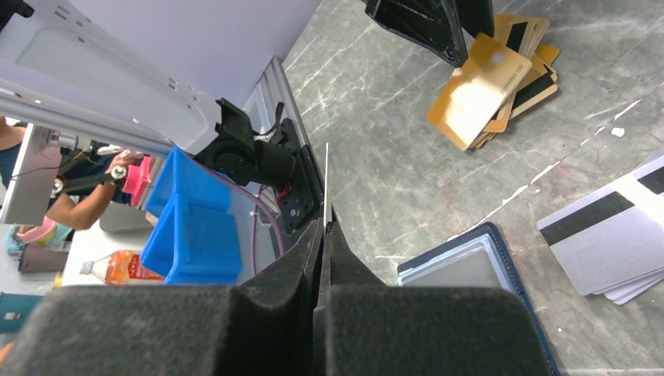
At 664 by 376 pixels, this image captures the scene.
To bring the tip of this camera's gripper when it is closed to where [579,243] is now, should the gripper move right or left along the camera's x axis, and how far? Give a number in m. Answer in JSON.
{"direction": "right", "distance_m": 0.162}

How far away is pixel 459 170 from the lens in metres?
0.308

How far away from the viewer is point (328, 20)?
56.5 centimetres

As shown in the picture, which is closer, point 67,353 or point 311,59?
point 67,353

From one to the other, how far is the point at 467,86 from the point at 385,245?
0.564 feet

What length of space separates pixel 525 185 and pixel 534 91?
74mm

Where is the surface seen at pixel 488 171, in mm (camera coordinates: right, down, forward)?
(127, -13, 285)

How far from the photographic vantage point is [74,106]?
64.7 centimetres

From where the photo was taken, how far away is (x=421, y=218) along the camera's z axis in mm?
326

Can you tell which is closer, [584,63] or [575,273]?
[575,273]

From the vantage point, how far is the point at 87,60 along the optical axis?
309 millimetres

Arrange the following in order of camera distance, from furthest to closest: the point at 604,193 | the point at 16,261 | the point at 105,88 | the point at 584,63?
the point at 16,261 > the point at 105,88 > the point at 584,63 > the point at 604,193

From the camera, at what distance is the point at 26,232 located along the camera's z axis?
2.406 m

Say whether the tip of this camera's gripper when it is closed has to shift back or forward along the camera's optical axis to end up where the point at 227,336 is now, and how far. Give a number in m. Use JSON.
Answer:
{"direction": "back", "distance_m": 0.116}

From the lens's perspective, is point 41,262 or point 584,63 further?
point 41,262

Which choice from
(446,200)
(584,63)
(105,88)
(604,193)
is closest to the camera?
(604,193)

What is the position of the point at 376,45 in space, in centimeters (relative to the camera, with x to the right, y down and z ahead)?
(5.0, -18.6, 44.8)

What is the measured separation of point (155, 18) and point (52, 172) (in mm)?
535

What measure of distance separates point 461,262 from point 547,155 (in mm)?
103

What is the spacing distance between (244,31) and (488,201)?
56.5cm

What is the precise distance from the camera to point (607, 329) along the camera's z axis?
0.666 feet

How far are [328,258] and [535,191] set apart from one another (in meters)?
0.217

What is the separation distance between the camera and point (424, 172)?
33.6cm

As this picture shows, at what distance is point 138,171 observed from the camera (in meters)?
1.331

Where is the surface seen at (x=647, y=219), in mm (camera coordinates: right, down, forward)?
(180, 19, 195)

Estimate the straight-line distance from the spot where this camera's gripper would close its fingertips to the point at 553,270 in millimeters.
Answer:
180

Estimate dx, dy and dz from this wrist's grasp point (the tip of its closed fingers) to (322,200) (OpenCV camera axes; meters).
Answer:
(-0.016, 0.001, 0.305)
